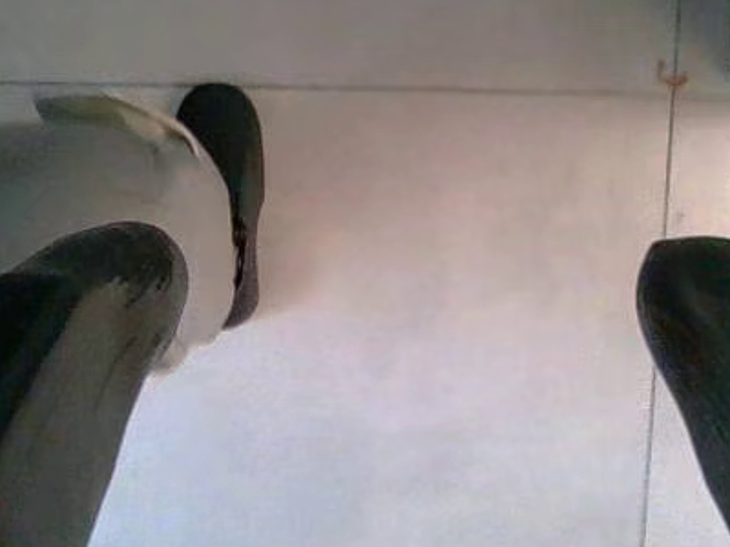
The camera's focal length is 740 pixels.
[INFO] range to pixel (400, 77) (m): 0.57
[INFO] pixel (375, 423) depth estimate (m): 0.63
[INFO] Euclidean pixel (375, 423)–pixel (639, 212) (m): 0.28
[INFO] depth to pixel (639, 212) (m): 0.59
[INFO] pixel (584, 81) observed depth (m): 0.57
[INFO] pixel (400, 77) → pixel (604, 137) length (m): 0.17
